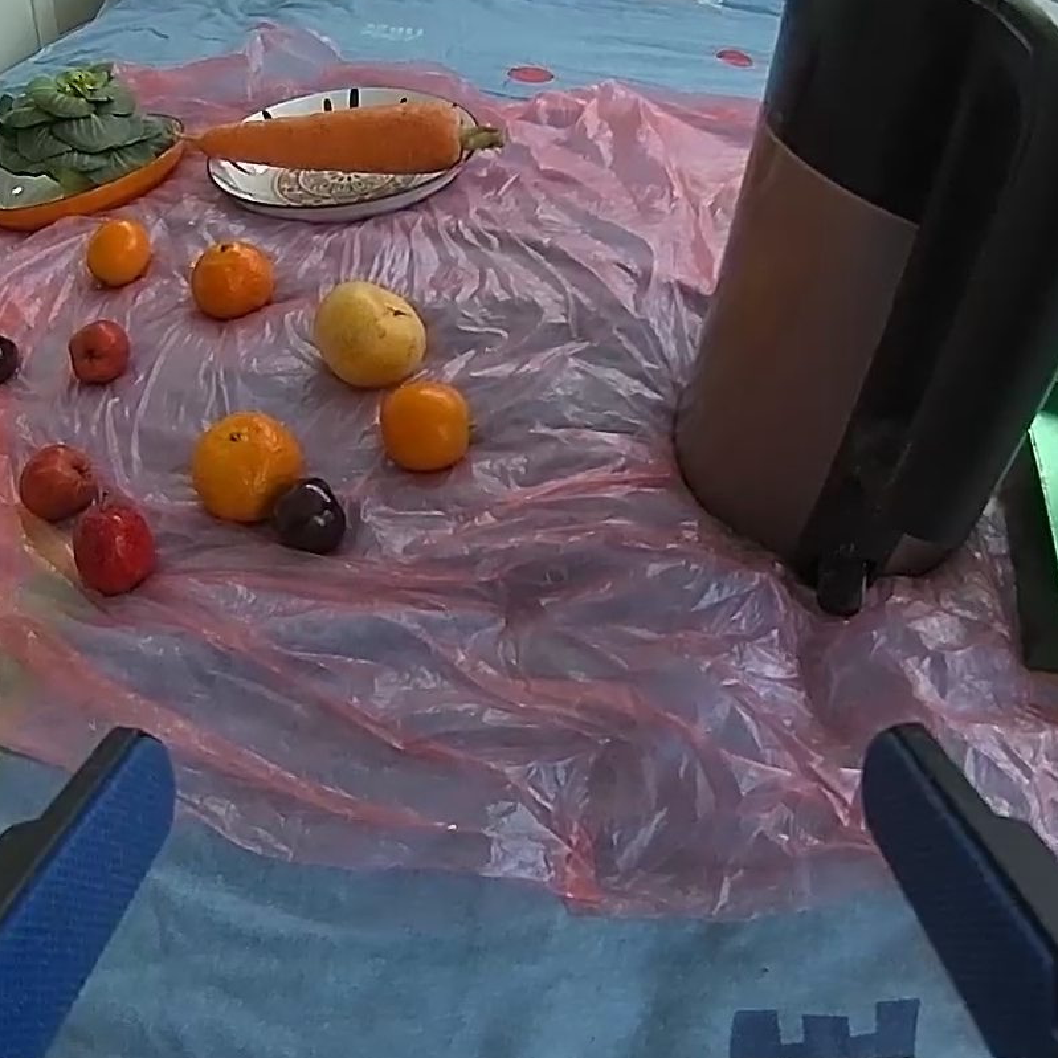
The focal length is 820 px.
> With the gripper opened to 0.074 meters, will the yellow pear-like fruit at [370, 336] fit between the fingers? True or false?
true
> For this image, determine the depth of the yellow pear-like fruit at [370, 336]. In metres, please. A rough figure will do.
About 0.36 meters.
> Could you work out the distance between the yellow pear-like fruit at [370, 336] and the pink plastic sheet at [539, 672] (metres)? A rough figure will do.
approx 0.17 meters
